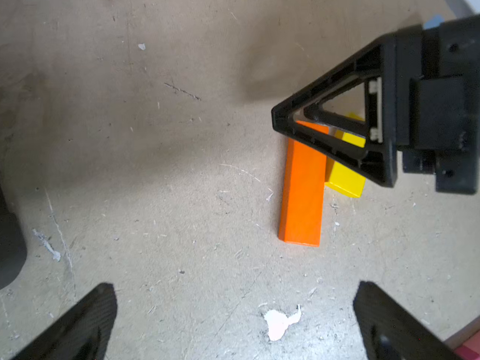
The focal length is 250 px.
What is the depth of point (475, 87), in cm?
9.2
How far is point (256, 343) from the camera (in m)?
0.186
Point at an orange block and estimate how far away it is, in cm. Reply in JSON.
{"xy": [302, 199], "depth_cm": 19.3}
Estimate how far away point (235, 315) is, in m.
0.186
